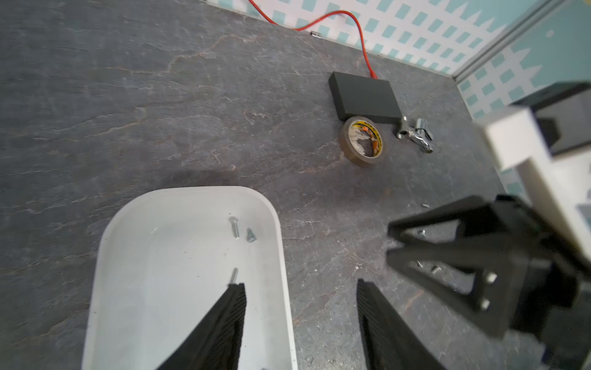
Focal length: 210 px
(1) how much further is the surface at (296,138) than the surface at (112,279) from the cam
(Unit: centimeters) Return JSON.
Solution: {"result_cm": 19}
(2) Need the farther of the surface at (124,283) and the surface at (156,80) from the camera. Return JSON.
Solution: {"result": "surface at (156,80)"}
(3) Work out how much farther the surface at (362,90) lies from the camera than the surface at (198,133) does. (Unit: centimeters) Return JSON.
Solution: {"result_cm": 14}
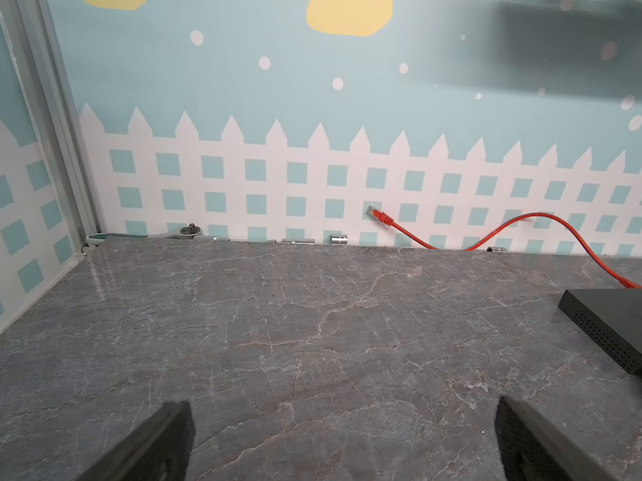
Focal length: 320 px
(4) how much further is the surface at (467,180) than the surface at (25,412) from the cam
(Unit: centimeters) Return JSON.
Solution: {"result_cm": 25}
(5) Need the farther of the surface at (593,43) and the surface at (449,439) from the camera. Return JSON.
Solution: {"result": "surface at (593,43)"}
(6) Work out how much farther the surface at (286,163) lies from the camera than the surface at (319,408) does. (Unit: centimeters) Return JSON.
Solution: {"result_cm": 21}
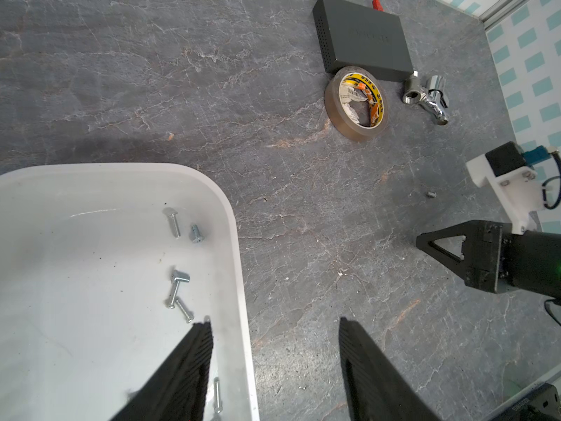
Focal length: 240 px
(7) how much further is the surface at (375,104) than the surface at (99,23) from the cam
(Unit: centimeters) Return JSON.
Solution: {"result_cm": 11}
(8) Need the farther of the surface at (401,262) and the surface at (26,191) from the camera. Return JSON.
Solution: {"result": "surface at (401,262)"}
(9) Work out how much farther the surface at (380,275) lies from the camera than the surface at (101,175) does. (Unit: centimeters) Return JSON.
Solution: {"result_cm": 16}
